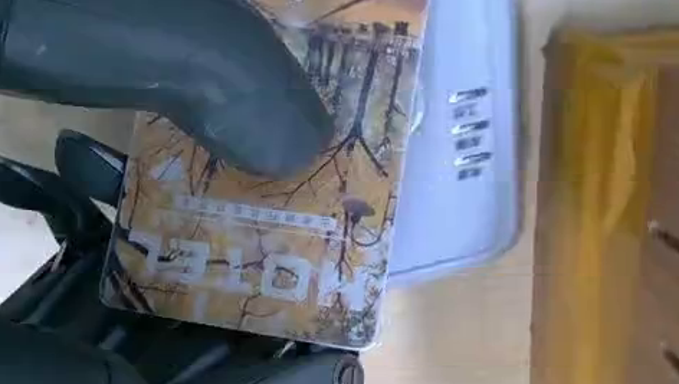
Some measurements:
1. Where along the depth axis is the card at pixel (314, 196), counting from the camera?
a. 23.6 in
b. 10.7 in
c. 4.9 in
c. 4.9 in
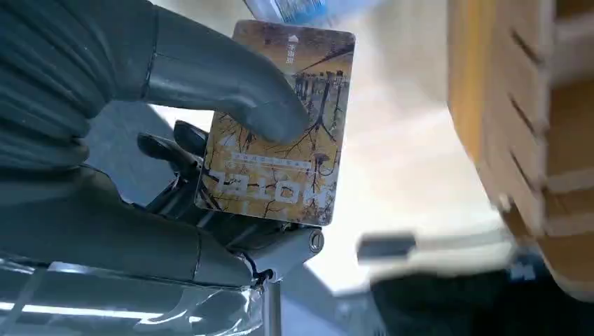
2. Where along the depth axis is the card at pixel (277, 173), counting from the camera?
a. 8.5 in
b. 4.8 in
b. 4.8 in
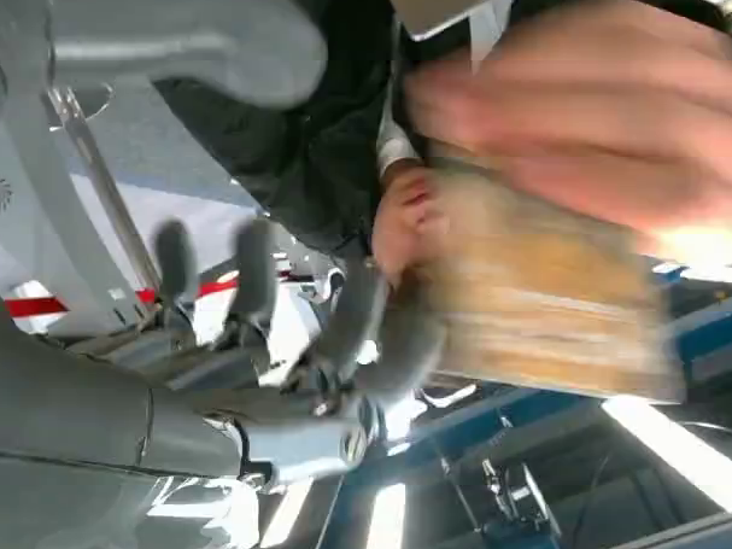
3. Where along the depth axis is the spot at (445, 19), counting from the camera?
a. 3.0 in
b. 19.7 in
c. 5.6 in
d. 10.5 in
d. 10.5 in
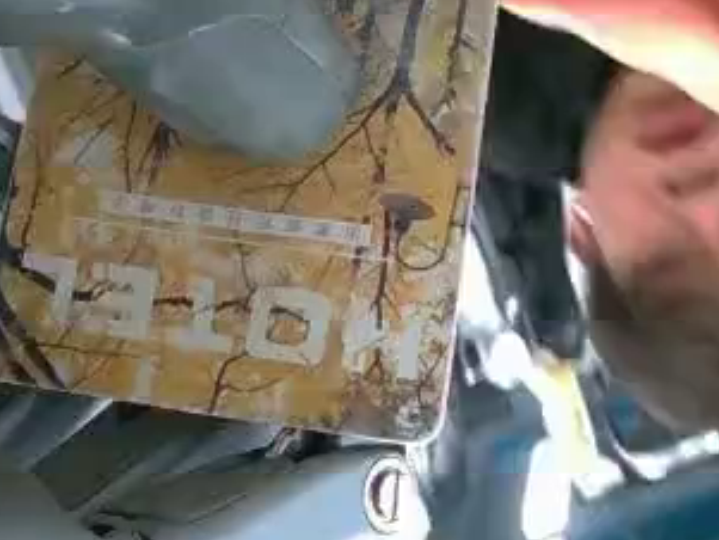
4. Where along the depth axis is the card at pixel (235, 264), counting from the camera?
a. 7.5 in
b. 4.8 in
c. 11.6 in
b. 4.8 in
